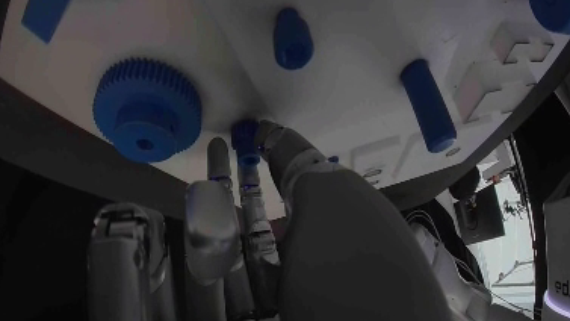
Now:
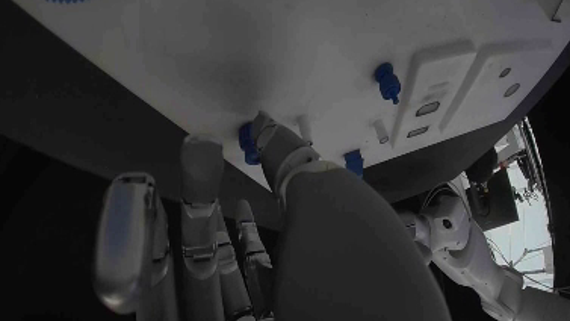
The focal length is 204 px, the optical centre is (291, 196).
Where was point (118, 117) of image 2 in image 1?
[160, 184]
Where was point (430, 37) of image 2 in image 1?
[361, 141]
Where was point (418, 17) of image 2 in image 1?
[348, 136]
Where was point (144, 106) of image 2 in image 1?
[178, 181]
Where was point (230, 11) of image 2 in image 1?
[231, 151]
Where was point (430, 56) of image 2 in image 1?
[363, 151]
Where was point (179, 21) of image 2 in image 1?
[204, 155]
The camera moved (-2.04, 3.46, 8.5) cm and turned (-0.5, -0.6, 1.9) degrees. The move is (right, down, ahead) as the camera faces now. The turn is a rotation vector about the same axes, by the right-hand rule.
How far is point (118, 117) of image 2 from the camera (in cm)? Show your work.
Match in image 1: (160, 184)
Lens distortion: too large to triangulate
Depth: about 10.2 cm
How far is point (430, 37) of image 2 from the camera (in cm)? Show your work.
Match in image 1: (361, 141)
Lens distortion: too large to triangulate
Depth: about 9.5 cm
